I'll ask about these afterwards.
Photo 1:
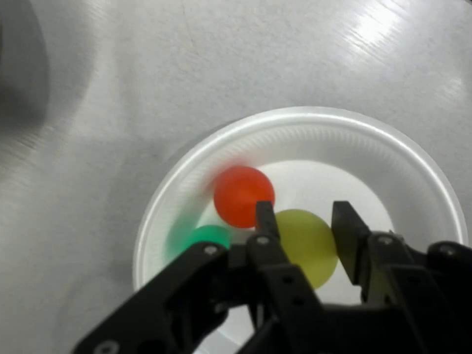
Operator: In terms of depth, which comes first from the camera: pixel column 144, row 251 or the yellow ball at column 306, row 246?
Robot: That would be the yellow ball at column 306, row 246.
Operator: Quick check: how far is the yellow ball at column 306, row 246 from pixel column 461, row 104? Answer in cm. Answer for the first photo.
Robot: They're about 16.9 cm apart.
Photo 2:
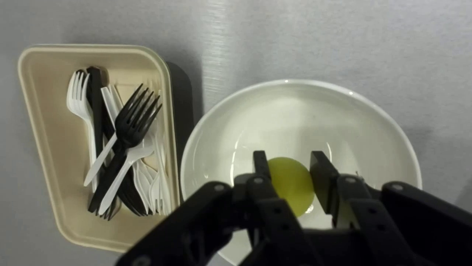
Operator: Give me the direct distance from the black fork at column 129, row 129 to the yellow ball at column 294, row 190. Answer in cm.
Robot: Best guess: 17.8 cm.
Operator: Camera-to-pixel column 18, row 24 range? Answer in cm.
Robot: Maybe 28.9 cm.
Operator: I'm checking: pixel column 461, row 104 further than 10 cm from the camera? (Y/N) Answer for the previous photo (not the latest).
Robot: Y
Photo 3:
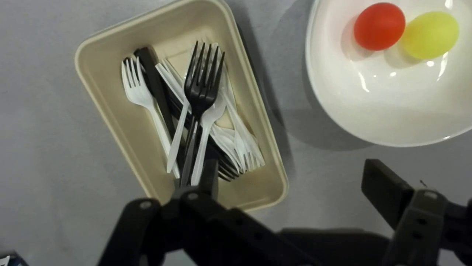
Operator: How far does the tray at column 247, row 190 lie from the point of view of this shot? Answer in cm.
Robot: 31.9 cm from the camera.
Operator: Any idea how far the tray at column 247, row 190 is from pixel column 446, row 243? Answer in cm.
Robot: It comes to 22.1 cm.
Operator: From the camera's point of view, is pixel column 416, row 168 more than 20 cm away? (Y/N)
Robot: Y
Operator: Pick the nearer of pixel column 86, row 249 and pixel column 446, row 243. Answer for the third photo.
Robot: I'd say pixel column 446, row 243.
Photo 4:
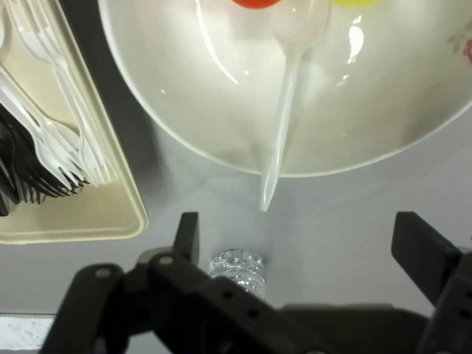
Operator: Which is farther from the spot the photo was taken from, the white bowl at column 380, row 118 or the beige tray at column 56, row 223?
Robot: I think the beige tray.
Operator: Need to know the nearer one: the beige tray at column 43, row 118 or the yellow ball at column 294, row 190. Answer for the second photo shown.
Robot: That's the yellow ball.
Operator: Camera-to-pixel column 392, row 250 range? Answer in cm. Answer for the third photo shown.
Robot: Somewhere near 7.6 cm.
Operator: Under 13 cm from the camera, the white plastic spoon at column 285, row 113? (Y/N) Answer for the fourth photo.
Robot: N
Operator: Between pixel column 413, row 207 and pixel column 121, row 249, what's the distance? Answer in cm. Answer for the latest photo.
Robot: About 30.1 cm apart.
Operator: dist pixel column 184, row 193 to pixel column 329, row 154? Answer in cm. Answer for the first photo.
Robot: Close to 10.2 cm.
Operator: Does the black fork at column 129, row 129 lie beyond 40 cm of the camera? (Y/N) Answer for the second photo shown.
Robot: N
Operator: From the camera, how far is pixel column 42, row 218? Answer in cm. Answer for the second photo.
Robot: 38.2 cm, roughly.
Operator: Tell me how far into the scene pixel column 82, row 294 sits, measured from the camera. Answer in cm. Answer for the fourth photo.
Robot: I'd say 9.8 cm.
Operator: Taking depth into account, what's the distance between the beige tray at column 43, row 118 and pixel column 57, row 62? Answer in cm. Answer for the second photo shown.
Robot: I get 5.9 cm.
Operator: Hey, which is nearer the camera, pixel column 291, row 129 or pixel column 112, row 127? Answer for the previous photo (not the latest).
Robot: pixel column 112, row 127
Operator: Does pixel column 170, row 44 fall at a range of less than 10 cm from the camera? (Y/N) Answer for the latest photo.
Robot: N
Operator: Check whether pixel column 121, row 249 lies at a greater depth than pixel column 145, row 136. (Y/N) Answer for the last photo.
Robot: Y
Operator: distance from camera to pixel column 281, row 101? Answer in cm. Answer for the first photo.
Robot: The depth is 24.0 cm.
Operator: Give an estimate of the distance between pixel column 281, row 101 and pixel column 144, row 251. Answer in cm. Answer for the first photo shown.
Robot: Roughly 13.2 cm in a straight line.
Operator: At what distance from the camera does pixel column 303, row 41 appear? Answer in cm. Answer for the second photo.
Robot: The camera is 23.8 cm from pixel column 303, row 41.
